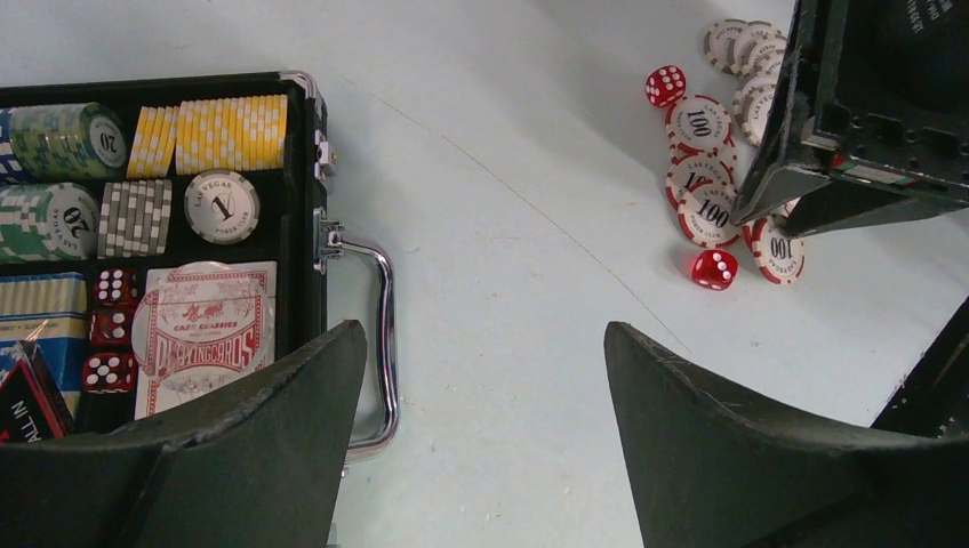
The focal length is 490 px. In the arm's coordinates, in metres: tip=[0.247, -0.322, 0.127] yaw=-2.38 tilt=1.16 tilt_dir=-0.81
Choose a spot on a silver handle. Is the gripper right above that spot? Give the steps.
Silver handle: pixel (365, 448)
Where the gripper would land: (478, 369)
Offset right in the image ≈ -0.055 m
Offset up in the image ≈ -0.039 m
Image right, in the arm's axes = (cos(yaw), sin(yaw)) = (cos(-2.38), sin(-2.38)) = (-0.724, -0.690)
Image up, in the arm's axes = (-sin(yaw), cos(yaw)) = (0.690, -0.724)
Move = offset right × image right + offset up × image up = -0.055 × (-0.724, -0.690) + (-0.039) × (0.690, -0.724) = (0.013, 0.066) m
Goal = tip + move = (0.247, -0.322) + (0.013, 0.066) = (0.260, -0.256) m
Distance to move = √(0.013² + 0.066²) = 0.067 m
Lined up (within 0.02 m)? 0.067 ≥ 0.02, so no
